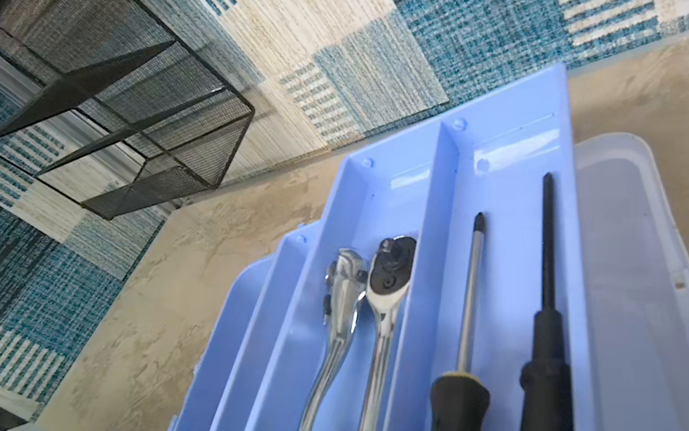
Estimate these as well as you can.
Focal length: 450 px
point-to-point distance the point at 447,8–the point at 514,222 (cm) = 32
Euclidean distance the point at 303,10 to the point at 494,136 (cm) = 36
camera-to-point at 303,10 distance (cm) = 50
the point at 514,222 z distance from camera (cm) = 17
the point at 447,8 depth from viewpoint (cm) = 43
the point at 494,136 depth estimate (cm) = 21
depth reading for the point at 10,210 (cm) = 78
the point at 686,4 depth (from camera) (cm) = 34
